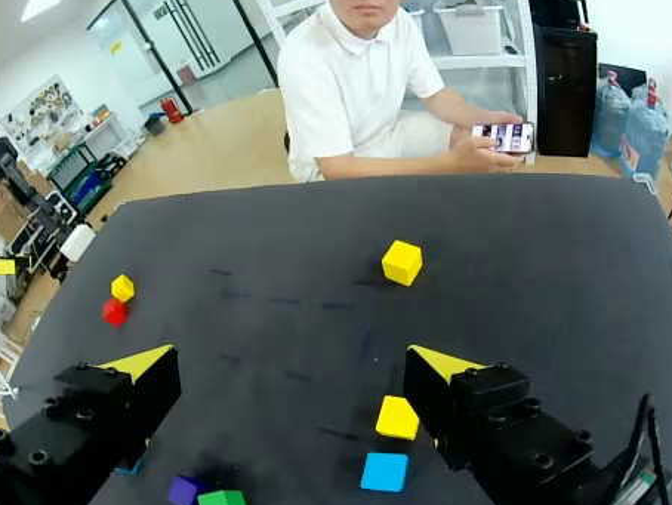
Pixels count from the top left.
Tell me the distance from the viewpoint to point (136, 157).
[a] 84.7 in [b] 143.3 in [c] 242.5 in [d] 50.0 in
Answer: [b]
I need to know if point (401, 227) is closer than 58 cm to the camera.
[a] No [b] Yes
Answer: [b]
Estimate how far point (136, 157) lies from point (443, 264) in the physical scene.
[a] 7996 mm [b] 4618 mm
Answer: [b]
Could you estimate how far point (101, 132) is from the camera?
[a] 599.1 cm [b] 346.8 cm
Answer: [b]
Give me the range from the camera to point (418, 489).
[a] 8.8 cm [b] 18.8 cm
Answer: [b]
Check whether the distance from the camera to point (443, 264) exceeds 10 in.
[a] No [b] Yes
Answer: [b]
